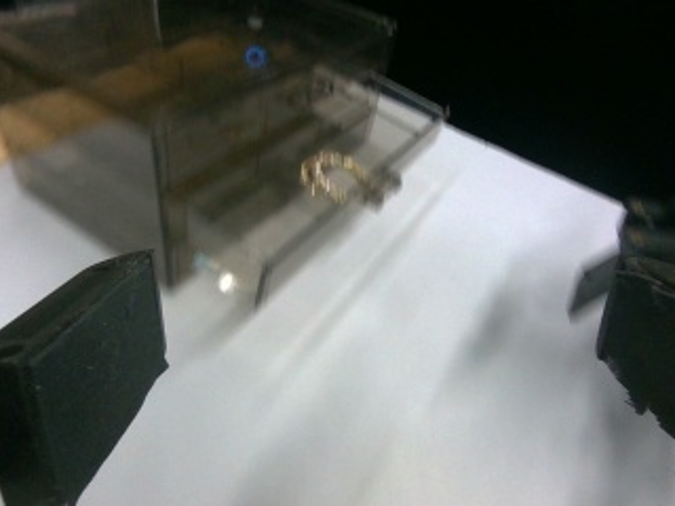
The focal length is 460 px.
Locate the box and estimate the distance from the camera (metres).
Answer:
(152, 127), 0.191 metres

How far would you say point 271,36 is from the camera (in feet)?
1.243

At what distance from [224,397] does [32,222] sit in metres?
0.168

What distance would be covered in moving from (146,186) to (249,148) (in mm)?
68

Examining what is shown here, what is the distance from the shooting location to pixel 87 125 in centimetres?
21.3

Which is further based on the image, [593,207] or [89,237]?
[593,207]

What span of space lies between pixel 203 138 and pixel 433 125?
7.18 inches

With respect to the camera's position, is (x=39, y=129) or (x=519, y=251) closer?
(x=39, y=129)

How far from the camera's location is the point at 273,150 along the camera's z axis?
28.4 centimetres

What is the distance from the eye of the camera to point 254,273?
21.1 cm

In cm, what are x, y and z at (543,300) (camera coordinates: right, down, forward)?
(14.3, 3.3, 31.7)

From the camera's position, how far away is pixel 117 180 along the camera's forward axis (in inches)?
8.90

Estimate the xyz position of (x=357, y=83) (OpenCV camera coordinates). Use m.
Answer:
(0.015, -0.126, 0.340)

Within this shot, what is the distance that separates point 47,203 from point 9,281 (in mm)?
60

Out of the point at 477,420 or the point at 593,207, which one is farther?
the point at 593,207

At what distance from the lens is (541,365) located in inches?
10.91

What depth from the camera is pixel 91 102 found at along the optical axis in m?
0.202

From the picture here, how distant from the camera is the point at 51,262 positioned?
0.262 meters
